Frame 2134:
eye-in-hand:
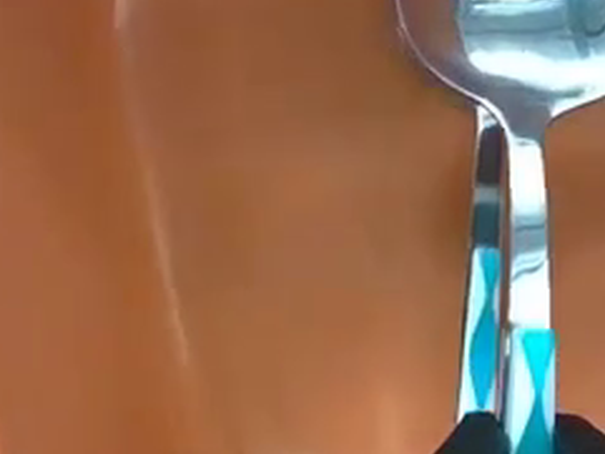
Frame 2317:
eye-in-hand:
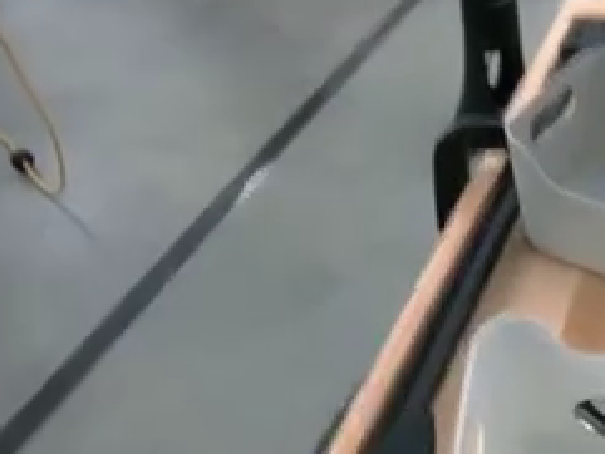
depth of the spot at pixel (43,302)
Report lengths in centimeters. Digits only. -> 199.9
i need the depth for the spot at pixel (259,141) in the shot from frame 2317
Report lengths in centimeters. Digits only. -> 237.6
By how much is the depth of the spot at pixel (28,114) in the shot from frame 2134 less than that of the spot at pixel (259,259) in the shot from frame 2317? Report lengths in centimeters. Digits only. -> 180.5
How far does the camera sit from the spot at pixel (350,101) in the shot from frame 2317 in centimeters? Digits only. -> 246.0
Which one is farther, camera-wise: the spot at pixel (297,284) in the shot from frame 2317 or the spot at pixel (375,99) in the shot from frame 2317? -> spot at pixel (375,99) in the shot from frame 2317
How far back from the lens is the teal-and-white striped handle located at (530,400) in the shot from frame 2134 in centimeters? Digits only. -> 9.6
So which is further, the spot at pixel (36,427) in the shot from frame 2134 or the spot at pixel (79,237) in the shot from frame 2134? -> spot at pixel (79,237) in the shot from frame 2134
